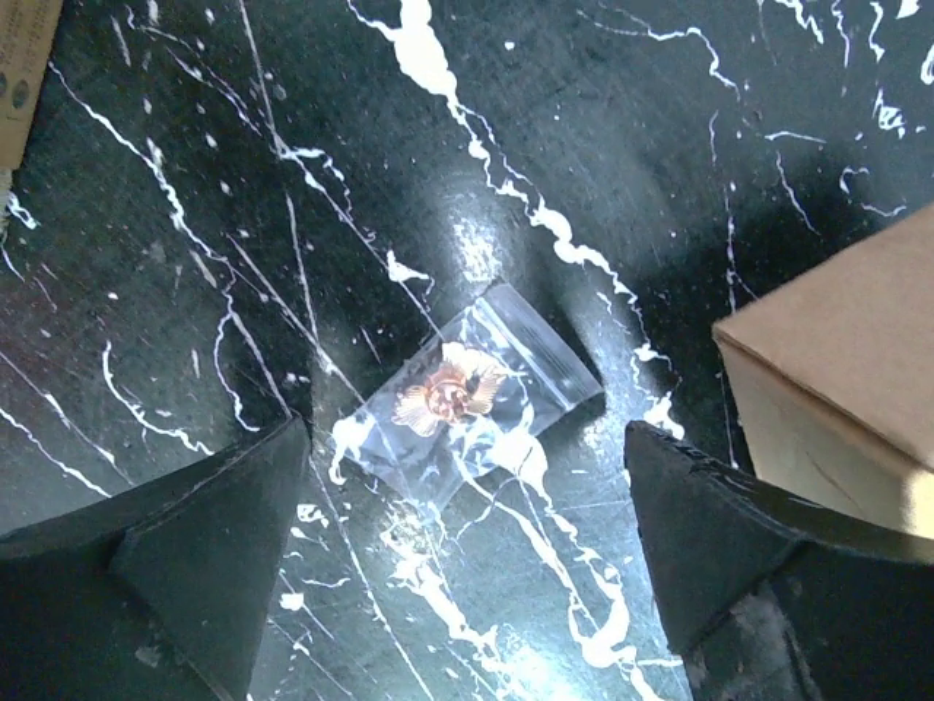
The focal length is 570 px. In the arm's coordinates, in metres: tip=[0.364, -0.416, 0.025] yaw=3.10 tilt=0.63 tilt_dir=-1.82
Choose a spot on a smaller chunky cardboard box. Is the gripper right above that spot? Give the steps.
Smaller chunky cardboard box: pixel (828, 358)
Spot straight below the gripper: (457, 417)
Error right in the image ≈ 0.058 m
Error up in the image ≈ 0.031 m
Image right, in the arm's axes = (cos(yaw), sin(yaw)) = (cos(3.10), sin(3.10)) = (-0.999, 0.042)
Image up, in the arm's axes = (-sin(yaw), cos(yaw)) = (-0.042, -0.999)
Move = error right × image right + error up × image up = 0.058 × (-0.999, 0.042) + 0.031 × (-0.042, -0.999) = (-0.059, -0.029) m
New position = tip + move = (0.364, -0.416) + (-0.059, -0.029) = (0.305, -0.445) m
Length of the move = √((-0.059)² + (-0.029)²) = 0.066 m
Lined up (within 0.02 m)? 0.066 ≥ 0.02, so no
